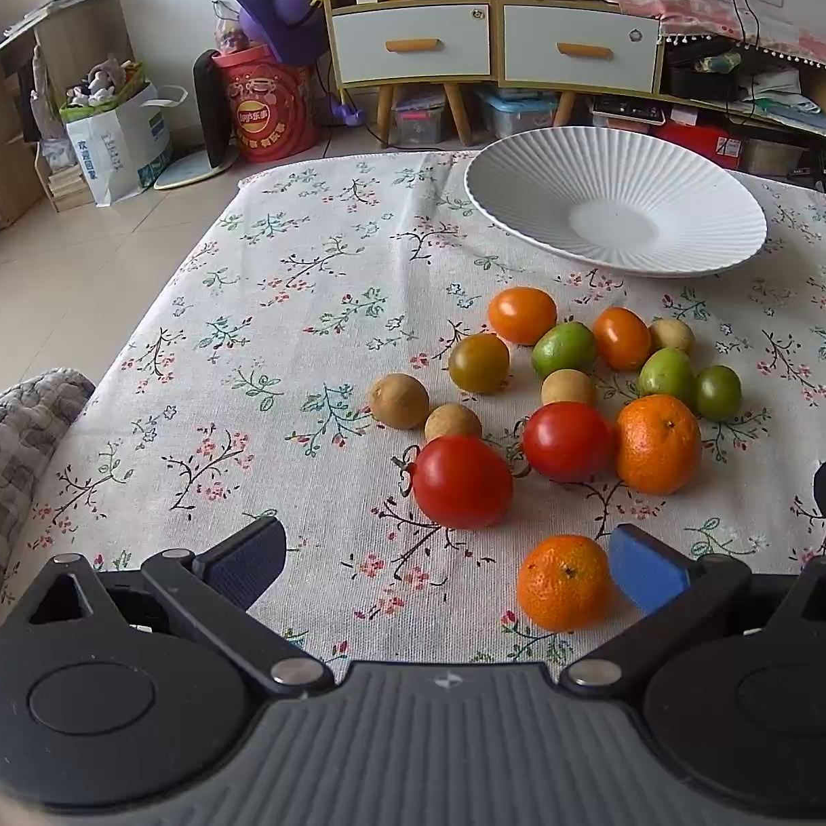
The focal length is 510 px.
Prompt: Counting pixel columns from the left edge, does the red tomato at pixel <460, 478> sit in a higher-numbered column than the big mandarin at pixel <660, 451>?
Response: no

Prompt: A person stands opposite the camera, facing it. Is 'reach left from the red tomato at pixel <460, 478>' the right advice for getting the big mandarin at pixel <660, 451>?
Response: yes

